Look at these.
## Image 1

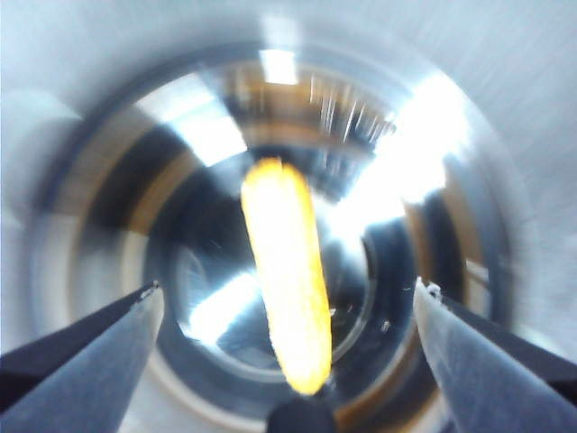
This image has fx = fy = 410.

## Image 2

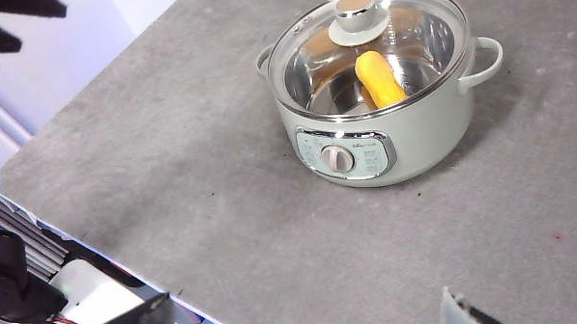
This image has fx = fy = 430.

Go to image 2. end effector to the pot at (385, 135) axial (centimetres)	35
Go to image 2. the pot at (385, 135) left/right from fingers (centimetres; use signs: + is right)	8
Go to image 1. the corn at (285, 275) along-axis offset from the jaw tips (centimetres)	9
